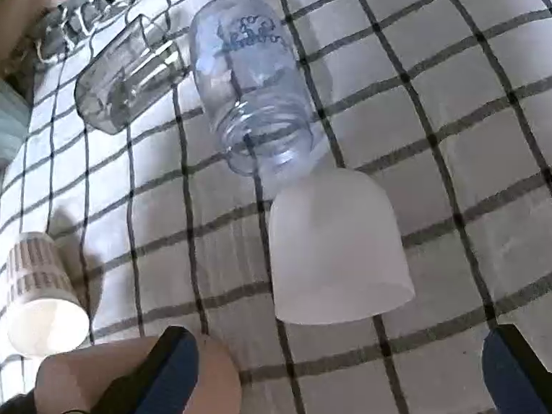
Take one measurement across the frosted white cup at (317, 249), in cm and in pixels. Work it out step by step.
Actual size ≈ 6.3 cm
Edges: (270, 258), (400, 234)
Apparent size = sqrt((400 - 270)^2 + (258 - 234)^2) = 132 px
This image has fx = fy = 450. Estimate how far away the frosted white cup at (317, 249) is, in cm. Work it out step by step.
Depth = focal length * actual size / apparent size = 450 * 6.3 / 132 = 21.5 cm
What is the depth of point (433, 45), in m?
0.28
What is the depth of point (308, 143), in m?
0.28
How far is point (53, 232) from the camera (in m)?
0.36
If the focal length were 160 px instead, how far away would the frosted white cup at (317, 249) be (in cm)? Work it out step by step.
Depth = focal length * actual size / apparent size = 160 * 6.3 / 132 = 7.6 cm
